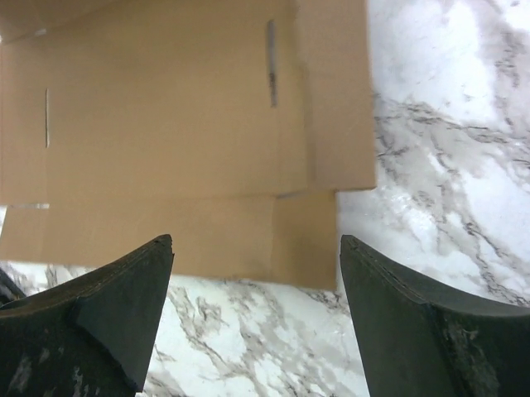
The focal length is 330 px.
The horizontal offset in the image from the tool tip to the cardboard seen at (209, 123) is 4.5 centimeters left.
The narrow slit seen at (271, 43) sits 19.6 centimeters from the gripper's fingertips.
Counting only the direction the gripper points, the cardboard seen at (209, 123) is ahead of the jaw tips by 15.5 centimeters.
